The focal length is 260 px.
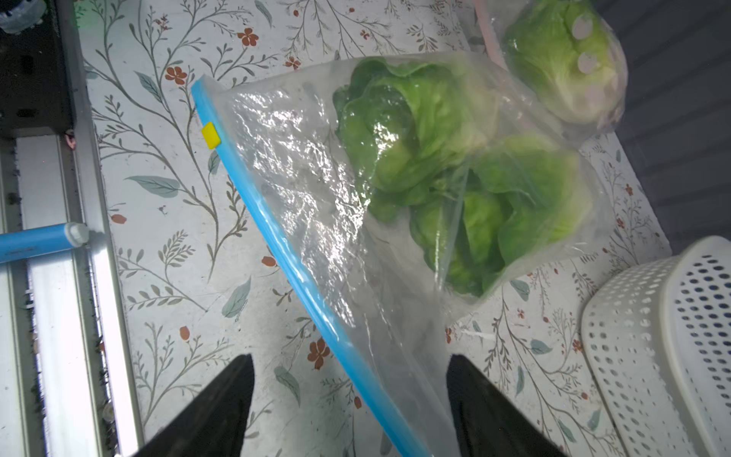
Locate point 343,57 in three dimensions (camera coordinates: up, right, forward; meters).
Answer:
(0.171, -0.012, 0.282)

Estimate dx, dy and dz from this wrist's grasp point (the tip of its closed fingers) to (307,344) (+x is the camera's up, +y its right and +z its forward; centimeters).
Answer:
(-3.7, -3.7, 10.4)

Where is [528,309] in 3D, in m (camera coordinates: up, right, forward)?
(-0.088, 0.195, 0.286)

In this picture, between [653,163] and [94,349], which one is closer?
[94,349]

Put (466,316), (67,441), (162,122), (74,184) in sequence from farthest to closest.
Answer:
1. (466,316)
2. (162,122)
3. (74,184)
4. (67,441)

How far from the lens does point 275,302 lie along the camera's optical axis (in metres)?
0.200

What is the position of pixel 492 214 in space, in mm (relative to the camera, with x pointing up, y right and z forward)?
(6, 99, 184)

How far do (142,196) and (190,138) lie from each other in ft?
0.180

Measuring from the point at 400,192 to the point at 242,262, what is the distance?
0.131m

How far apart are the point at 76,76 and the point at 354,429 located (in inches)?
12.73

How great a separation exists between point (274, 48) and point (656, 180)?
0.641 metres

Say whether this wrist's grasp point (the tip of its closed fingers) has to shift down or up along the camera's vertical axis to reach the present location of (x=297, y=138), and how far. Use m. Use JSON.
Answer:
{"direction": "up", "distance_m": 0.106}

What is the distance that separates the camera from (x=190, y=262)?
187mm

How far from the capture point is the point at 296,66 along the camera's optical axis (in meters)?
0.258

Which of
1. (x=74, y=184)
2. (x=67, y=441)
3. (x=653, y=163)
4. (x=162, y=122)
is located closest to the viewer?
(x=67, y=441)

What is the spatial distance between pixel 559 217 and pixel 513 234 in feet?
0.148

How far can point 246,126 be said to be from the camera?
0.543ft

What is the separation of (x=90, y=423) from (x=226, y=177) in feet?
0.541

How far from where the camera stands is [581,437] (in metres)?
0.268

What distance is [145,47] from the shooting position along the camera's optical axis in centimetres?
21.2

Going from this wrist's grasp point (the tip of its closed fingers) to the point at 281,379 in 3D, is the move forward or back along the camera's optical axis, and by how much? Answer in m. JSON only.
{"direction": "forward", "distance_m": 0.093}

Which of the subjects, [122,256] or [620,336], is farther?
[620,336]

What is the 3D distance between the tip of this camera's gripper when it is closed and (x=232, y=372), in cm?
4.2

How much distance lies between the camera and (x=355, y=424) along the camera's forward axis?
197 mm

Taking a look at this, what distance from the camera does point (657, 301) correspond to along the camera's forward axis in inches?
9.68

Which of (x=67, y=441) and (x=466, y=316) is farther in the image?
(x=466, y=316)

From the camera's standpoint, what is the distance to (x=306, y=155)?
17.7 cm
